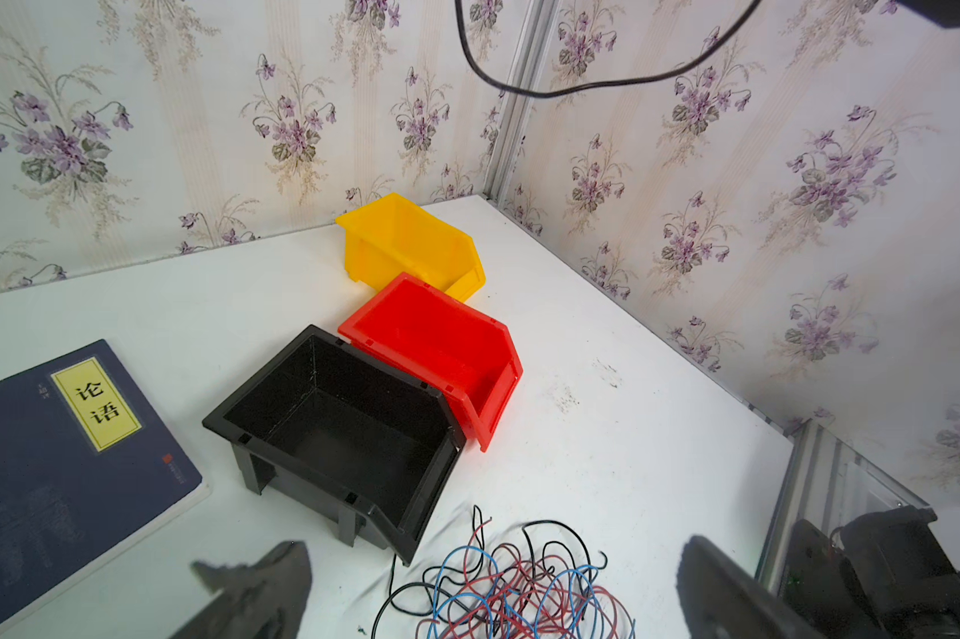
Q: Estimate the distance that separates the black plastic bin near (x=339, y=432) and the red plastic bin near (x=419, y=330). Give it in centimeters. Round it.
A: 15 cm
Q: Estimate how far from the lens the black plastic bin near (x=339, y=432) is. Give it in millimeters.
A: 383 mm
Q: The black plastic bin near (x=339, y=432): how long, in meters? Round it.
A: 0.18 m
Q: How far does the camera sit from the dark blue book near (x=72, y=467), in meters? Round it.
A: 0.29 m
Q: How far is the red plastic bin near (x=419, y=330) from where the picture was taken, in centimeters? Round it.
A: 48 cm
